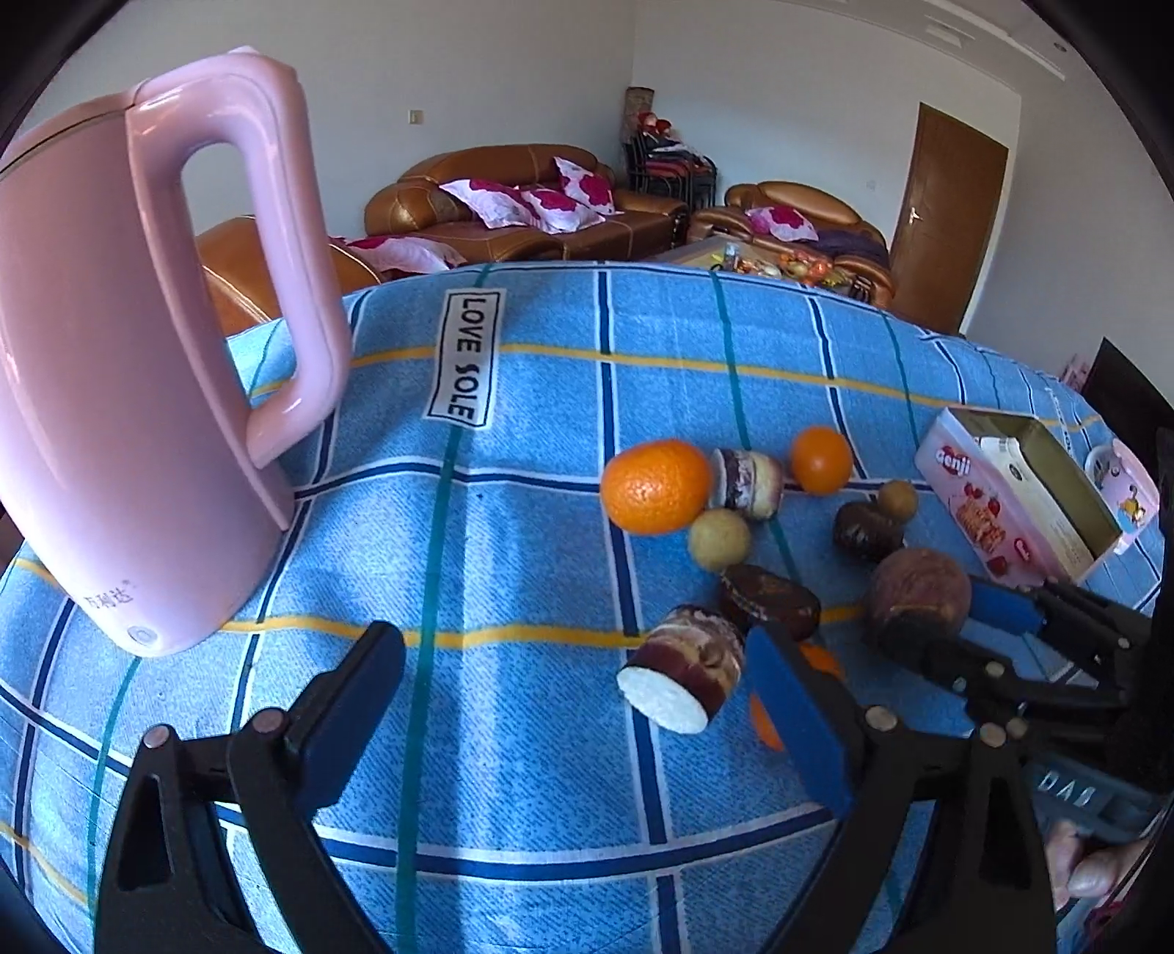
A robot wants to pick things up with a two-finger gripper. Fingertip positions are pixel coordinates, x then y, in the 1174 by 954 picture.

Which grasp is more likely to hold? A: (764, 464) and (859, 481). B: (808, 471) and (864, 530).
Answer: A

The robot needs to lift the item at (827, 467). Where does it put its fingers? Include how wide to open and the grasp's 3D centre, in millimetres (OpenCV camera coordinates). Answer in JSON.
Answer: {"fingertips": [[770, 445], [856, 500]], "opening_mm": 59, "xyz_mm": [131, -16, 221]}

